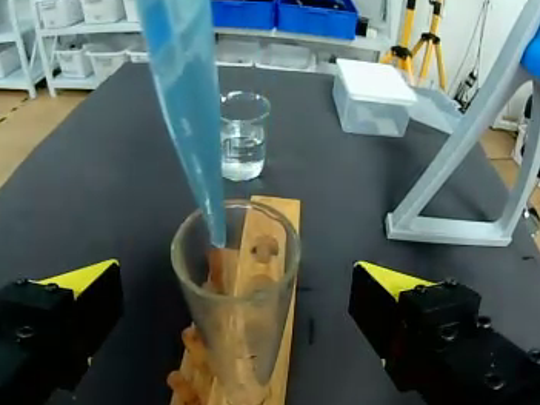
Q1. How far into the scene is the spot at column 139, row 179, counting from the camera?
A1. Looks like 35.8 centimetres.

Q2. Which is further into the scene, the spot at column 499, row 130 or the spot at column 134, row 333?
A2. The spot at column 499, row 130 sits farther back.

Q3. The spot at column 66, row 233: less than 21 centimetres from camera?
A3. No

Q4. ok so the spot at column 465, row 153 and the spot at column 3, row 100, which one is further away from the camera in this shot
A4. the spot at column 3, row 100

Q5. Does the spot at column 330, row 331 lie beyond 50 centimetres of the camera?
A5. No

